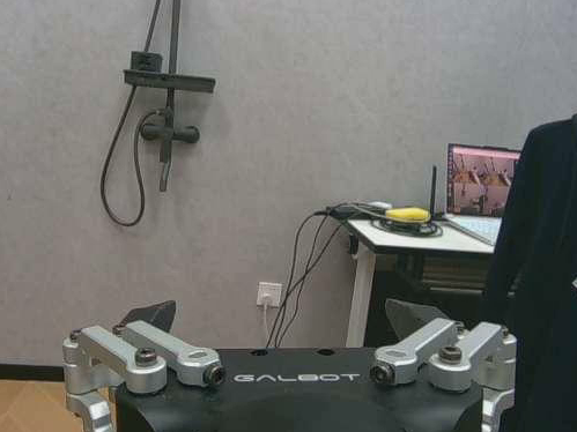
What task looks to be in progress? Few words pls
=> Possibly handling a dark garment
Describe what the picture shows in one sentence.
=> A two-armed gripper marked GALBOT faces a grey wall with a black shower fixture on the left, a white table with cables and an open laptop on the right, and a dark garment at the right edge.
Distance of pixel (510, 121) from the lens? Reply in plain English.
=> It's roughly 1.67 metres from the lens.
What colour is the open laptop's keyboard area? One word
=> White
